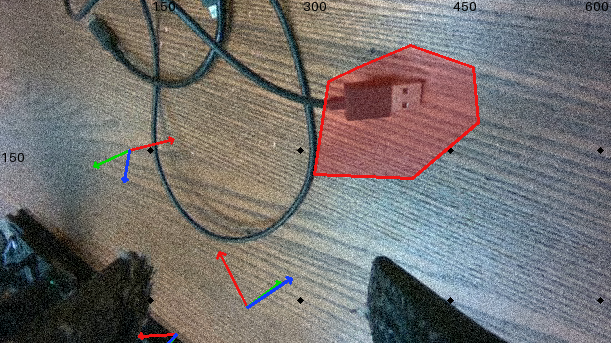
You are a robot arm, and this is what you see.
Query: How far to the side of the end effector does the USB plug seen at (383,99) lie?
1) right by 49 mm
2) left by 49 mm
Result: 1
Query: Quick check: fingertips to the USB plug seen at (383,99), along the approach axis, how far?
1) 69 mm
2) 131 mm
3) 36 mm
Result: 1
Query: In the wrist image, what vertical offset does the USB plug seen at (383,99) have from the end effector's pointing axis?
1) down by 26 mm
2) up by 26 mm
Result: 2
